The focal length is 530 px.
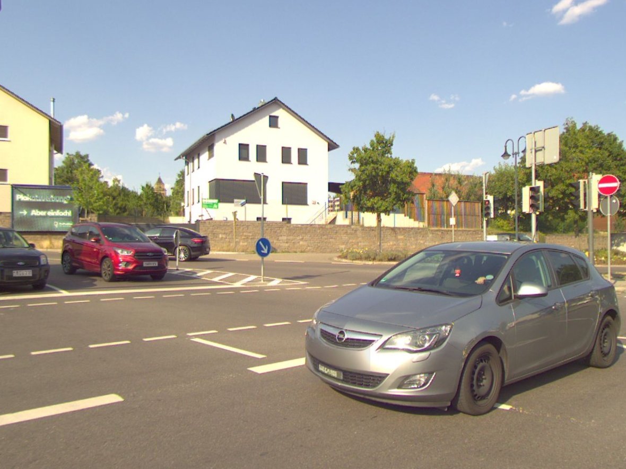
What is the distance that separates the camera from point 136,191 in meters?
77.7

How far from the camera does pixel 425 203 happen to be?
4770cm

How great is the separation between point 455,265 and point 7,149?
120ft

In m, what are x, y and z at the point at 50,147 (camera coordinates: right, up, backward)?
(-20.15, 6.43, -39.76)

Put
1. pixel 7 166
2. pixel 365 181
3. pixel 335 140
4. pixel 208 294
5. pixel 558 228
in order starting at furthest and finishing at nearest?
1. pixel 558 228
2. pixel 335 140
3. pixel 7 166
4. pixel 365 181
5. pixel 208 294

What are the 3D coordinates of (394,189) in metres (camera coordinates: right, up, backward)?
(4.39, 2.31, -28.52)

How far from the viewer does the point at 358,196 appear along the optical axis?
29748 millimetres

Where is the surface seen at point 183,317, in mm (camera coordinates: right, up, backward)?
(-2248, -1387, -9084)

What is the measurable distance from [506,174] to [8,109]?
41023 millimetres

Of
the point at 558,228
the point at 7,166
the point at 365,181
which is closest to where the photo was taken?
the point at 365,181

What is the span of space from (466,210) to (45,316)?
145 ft

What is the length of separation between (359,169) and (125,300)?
64.4ft

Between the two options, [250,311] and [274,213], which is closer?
[250,311]

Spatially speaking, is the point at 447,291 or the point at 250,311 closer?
the point at 447,291

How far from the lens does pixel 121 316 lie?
8.98m

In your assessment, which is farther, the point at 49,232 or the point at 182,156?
the point at 182,156

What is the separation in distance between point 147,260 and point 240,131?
28551mm

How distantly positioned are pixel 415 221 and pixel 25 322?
40.9 m

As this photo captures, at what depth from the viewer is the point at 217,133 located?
135 feet

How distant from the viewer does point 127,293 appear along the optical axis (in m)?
12.0

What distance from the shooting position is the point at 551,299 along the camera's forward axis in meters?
5.34

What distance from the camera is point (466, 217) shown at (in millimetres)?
48835

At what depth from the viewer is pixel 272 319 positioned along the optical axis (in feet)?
30.0
